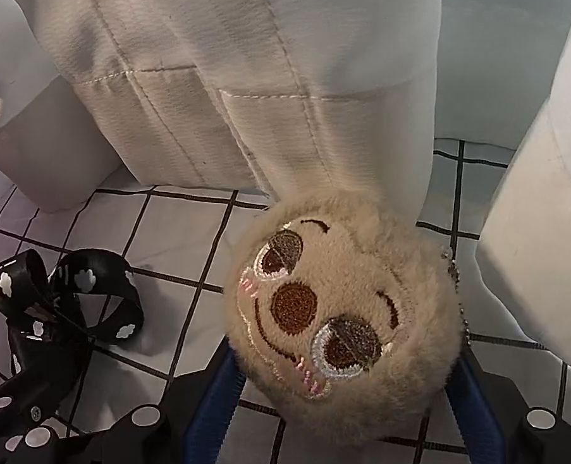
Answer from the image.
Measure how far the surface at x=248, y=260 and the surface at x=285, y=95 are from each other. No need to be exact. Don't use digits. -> Forty-nine millimetres.
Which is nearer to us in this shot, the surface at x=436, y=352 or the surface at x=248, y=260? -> The surface at x=436, y=352.
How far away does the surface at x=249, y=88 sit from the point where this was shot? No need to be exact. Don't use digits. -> Ninety-five millimetres.
